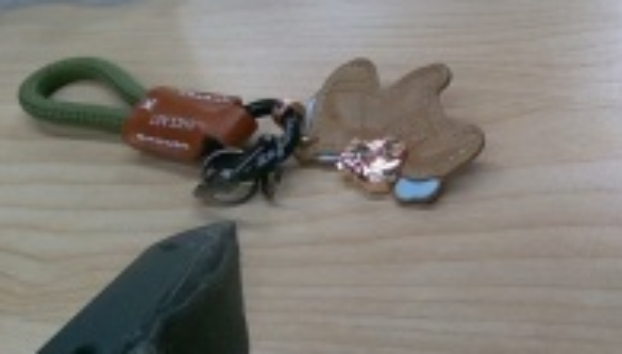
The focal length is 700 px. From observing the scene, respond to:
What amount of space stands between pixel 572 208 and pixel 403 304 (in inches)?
1.85

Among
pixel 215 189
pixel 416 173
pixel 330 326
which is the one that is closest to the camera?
pixel 330 326

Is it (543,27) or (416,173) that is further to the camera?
(543,27)

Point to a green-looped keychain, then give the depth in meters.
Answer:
(244, 132), 0.204 meters

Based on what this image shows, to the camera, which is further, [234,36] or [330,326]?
[234,36]

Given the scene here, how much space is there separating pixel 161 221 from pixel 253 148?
0.104 ft

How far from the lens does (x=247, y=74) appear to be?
9.61 inches

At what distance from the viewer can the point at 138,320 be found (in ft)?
0.245

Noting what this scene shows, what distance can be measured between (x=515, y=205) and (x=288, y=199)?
0.060m

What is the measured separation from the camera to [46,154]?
23.9 cm

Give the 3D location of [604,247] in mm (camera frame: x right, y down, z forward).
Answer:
(66, 16, 147)

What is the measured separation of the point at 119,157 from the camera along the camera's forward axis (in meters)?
0.226

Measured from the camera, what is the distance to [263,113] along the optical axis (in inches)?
8.17

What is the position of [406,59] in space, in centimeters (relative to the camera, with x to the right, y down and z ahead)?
(3.1, -3.8, 22.5)

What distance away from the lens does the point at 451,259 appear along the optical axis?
6.18 inches

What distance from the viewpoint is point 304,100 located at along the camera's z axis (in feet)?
0.731

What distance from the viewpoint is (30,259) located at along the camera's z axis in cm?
20.1

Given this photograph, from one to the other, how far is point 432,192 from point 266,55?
0.337 ft
